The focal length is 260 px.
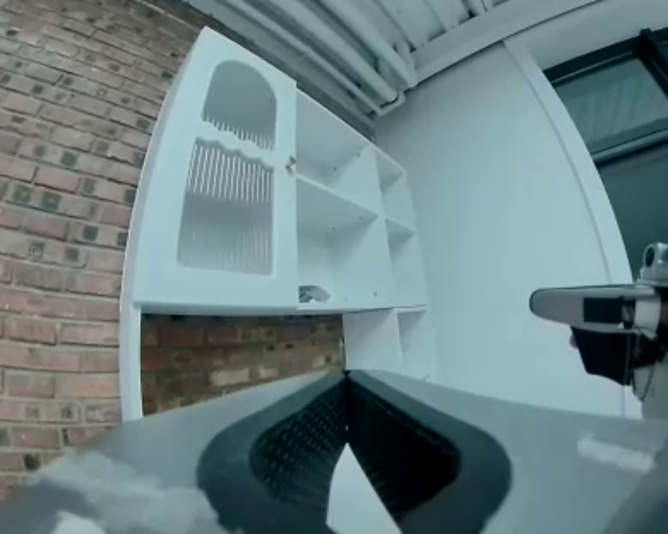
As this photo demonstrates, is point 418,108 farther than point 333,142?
Yes

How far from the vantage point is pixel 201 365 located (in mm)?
633

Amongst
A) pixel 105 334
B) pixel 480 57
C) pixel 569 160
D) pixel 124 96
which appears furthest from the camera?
pixel 480 57

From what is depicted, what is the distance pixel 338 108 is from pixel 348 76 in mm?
217

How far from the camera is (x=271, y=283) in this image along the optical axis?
478 mm

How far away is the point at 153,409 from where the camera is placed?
20.47 inches

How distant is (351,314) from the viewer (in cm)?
93.0

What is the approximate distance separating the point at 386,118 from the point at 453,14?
0.824 meters

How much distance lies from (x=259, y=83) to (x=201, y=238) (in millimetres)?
448

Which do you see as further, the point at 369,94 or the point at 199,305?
the point at 369,94

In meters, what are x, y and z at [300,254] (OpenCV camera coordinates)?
(-0.114, -0.043, 0.877)

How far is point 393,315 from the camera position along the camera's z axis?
0.815 meters

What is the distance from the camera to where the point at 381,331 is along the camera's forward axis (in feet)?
2.754

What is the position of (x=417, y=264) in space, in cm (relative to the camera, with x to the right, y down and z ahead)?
(34.6, -0.7, 105.1)

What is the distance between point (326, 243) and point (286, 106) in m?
0.519

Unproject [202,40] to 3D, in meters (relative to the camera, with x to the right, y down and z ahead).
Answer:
(-0.306, -0.511, 0.424)

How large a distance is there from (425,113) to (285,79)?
1133 millimetres

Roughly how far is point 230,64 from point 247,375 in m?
0.838

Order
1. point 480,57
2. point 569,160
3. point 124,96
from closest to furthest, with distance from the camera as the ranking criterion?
1. point 124,96
2. point 569,160
3. point 480,57

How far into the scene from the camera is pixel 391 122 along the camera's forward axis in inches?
60.82

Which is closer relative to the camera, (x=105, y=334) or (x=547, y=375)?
(x=105, y=334)

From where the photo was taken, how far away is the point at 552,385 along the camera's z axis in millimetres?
869

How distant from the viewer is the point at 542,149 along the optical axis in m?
0.956
